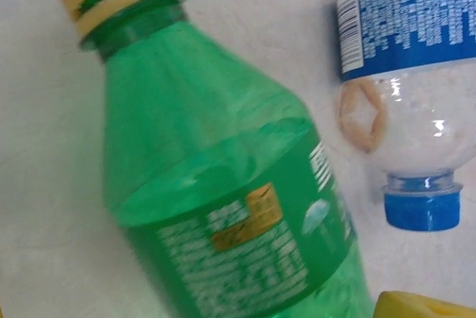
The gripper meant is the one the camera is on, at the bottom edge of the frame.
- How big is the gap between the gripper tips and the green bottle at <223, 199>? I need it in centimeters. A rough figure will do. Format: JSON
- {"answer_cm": 3}
